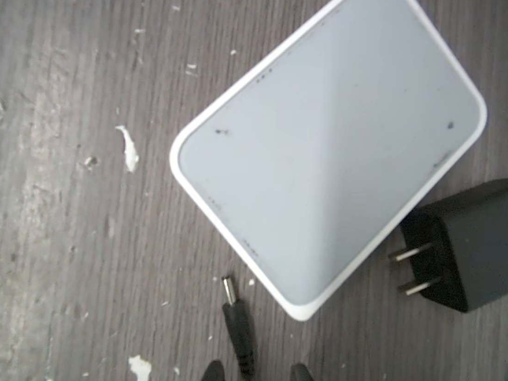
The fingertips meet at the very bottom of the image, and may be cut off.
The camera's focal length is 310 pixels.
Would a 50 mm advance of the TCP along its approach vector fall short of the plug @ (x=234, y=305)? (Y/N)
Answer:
N
